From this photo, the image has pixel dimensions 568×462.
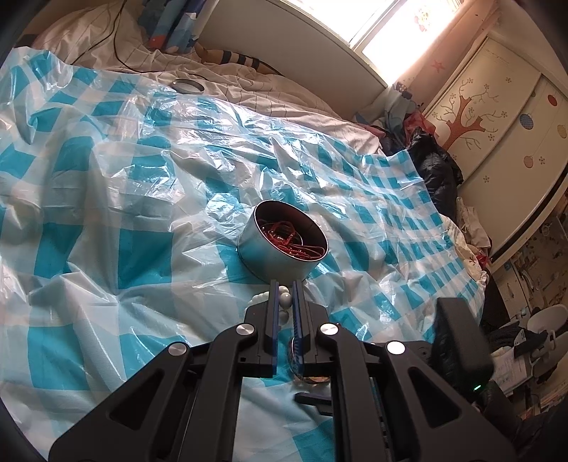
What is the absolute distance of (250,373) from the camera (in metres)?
0.066

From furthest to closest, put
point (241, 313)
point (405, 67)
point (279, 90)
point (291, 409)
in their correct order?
1. point (405, 67)
2. point (279, 90)
3. point (241, 313)
4. point (291, 409)

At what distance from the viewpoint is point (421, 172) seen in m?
0.855

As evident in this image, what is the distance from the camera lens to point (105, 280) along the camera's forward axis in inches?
5.62

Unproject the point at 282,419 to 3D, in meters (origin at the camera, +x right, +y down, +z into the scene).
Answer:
(0.000, 0.152, 0.129)

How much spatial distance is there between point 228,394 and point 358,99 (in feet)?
4.866

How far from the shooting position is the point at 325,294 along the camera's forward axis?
0.856 feet

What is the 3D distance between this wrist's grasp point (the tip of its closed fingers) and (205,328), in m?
0.085

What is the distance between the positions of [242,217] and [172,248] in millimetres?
118

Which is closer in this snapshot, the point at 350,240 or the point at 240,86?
the point at 350,240

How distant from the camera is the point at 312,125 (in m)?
0.697

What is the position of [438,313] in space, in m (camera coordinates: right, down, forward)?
(0.134, 0.070, 0.142)

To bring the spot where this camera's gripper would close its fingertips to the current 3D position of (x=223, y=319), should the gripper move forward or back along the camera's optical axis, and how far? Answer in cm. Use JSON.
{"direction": "forward", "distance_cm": 4.3}

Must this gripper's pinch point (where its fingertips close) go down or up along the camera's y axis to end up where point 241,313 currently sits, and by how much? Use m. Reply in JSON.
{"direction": "down", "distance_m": 0.040}

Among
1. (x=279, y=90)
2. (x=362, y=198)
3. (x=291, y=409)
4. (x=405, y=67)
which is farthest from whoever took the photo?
(x=405, y=67)

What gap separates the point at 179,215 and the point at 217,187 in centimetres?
10.2

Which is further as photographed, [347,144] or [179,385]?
[347,144]

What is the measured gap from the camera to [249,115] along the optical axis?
54.8cm

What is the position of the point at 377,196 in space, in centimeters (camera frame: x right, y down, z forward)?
(27.9, -10.3, 59.5)

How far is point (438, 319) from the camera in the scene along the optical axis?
0.143 m

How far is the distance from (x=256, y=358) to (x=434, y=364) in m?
0.165

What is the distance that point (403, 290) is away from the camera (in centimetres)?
36.5

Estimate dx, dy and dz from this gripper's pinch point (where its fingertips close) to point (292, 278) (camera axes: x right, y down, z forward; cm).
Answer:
(1.1, 1.6, 10.5)

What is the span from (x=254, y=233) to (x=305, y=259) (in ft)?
0.206

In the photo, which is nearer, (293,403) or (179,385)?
(179,385)

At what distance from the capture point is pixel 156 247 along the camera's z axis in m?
0.180

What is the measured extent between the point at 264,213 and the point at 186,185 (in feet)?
0.334
